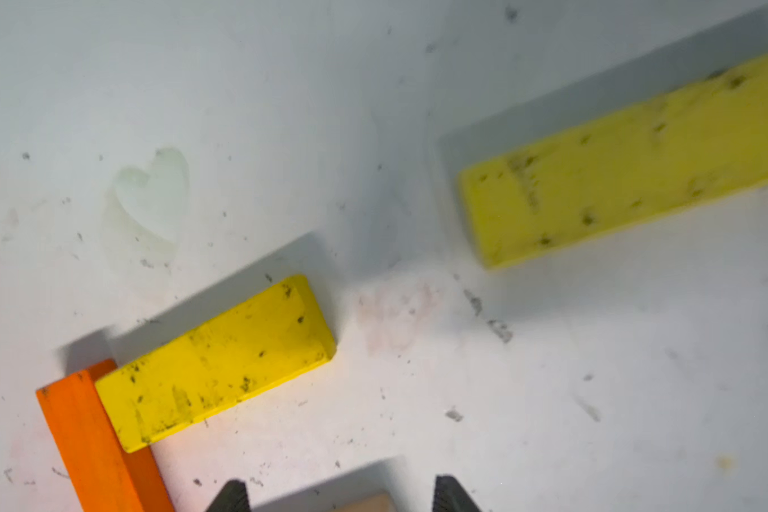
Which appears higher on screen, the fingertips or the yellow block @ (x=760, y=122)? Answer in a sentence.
The yellow block @ (x=760, y=122) is higher in the image.
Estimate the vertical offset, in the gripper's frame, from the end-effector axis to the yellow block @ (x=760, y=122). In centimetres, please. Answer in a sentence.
It's 8 centimetres up.
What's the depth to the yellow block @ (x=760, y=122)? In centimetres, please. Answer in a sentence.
It's roughly 10 centimetres from the lens.
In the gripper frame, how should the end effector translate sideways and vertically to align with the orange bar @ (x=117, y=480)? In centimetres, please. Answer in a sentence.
It's 8 centimetres left and 5 centimetres down.
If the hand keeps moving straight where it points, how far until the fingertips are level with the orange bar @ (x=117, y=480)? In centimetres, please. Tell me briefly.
Something like 4 centimetres.
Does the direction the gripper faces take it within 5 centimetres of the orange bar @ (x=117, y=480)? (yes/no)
No
